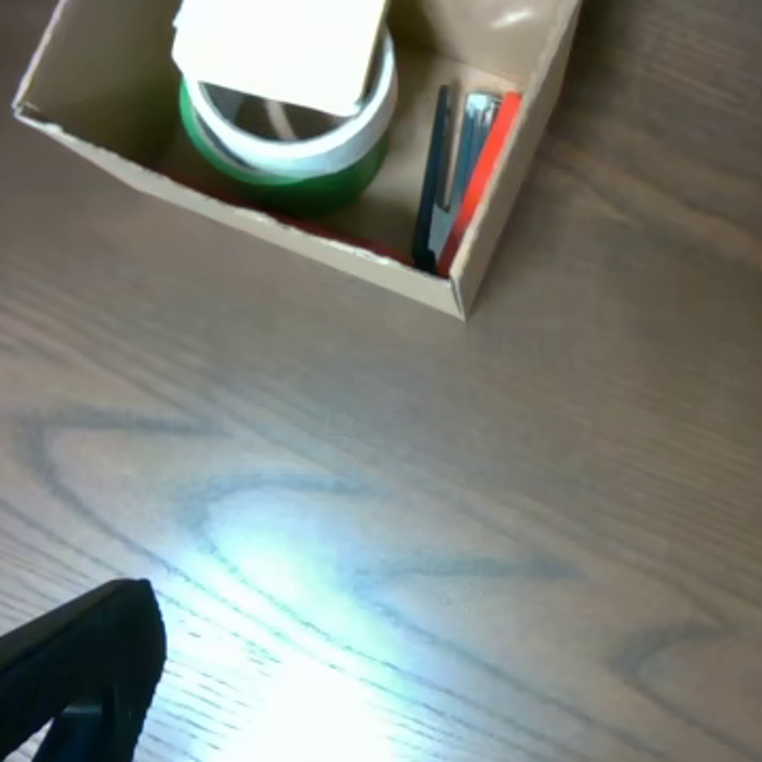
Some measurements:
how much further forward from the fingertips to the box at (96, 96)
0.25 metres

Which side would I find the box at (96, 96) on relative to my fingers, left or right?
left

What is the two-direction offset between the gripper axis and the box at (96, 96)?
left: 0.17 metres, up: 0.06 metres

